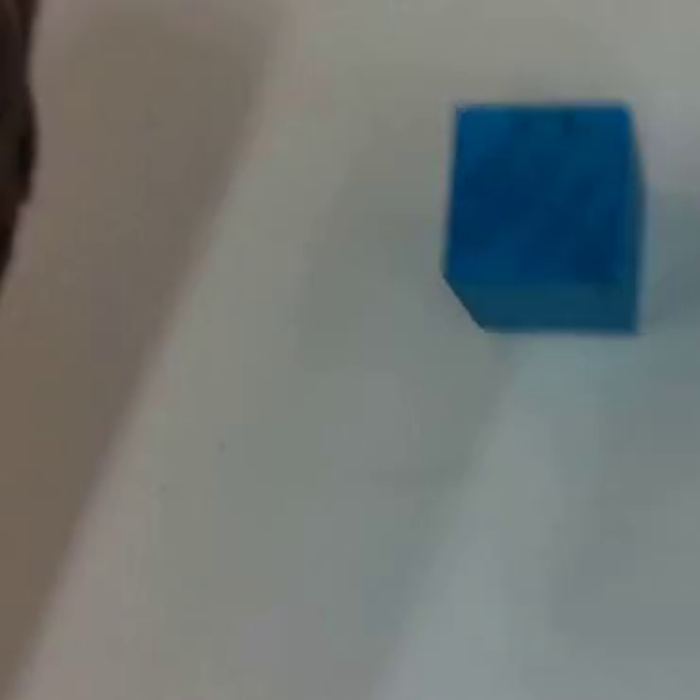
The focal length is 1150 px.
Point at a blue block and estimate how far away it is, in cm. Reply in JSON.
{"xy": [545, 214], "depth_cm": 29.4}
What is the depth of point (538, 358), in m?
0.335
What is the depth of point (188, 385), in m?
0.358
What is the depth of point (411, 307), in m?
0.346
